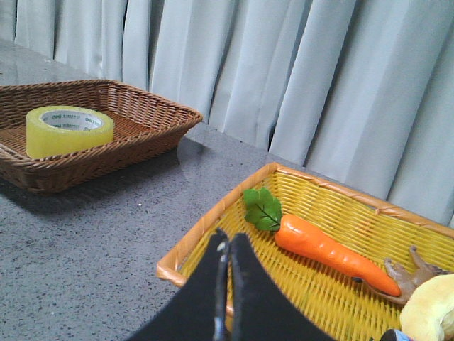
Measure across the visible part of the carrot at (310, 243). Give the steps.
Real span ≈ 16.7 cm
Edge pixels: (244, 198), (376, 288)
Apparent span = √((376 − 244)² + (288 − 198)²) = 160 px
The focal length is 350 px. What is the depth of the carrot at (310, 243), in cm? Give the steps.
Depth = focal length × real span / apparent span = 350 × 16.7 / 160 = 36.5 cm
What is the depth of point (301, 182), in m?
0.478
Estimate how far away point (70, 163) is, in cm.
37.6
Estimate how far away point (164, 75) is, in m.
0.801
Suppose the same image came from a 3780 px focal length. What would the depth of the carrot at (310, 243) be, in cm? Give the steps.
Depth = focal length × real span / apparent span = 3780 × 16.7 / 160 = 394.5 cm
